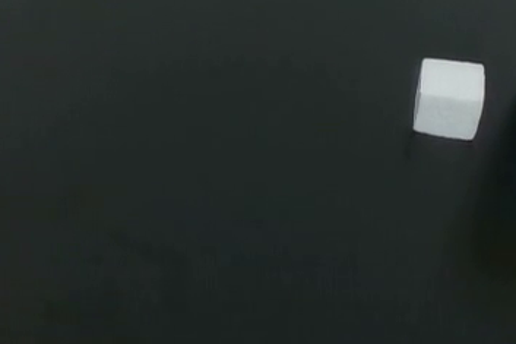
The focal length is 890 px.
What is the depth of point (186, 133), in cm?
48.0
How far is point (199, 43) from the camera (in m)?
0.552
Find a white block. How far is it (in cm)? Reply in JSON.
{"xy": [450, 88], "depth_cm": 48.3}
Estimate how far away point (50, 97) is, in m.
0.498
